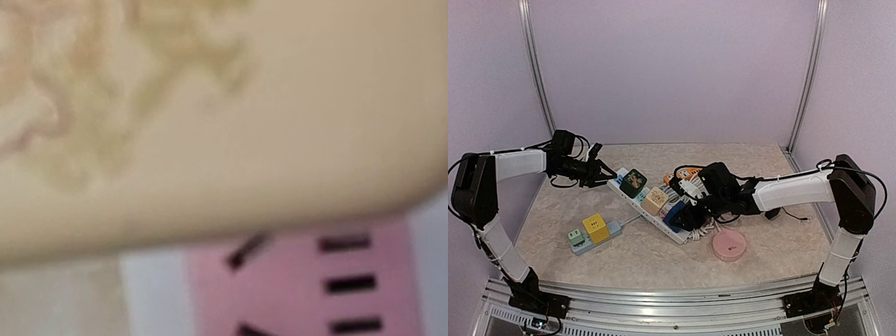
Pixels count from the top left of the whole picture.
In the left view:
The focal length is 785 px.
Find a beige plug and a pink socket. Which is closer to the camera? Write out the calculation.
Beige plug: pixel (150, 14), depth ≈ 5.7 cm
Pink socket: pixel (312, 299), depth ≈ 11.1 cm
Comparison: 5.7 < 11.1
Closer to the camera: beige plug
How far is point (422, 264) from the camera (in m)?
0.11
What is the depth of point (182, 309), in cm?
11.3
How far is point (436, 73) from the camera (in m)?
0.06
